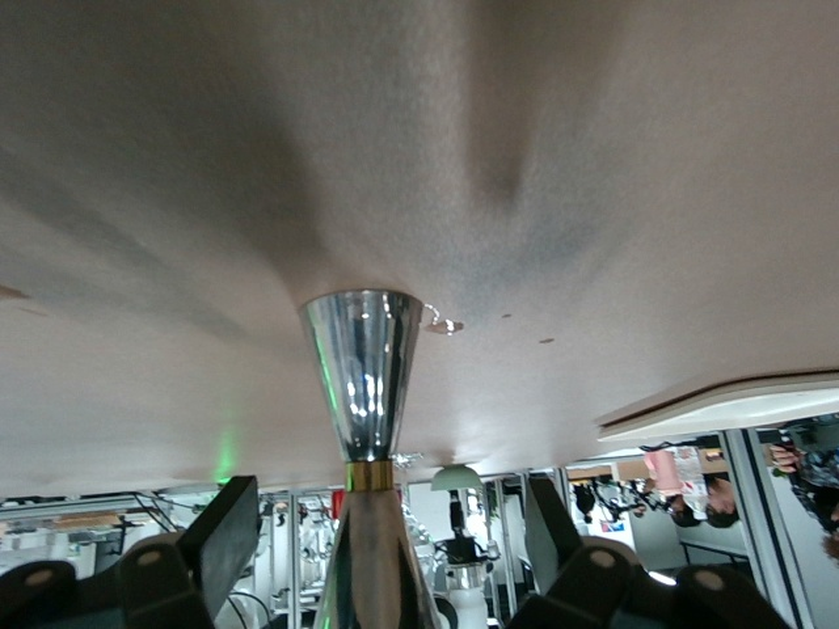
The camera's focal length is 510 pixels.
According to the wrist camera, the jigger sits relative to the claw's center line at 6.0 cm up.
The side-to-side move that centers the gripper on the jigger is 0.8 cm left.
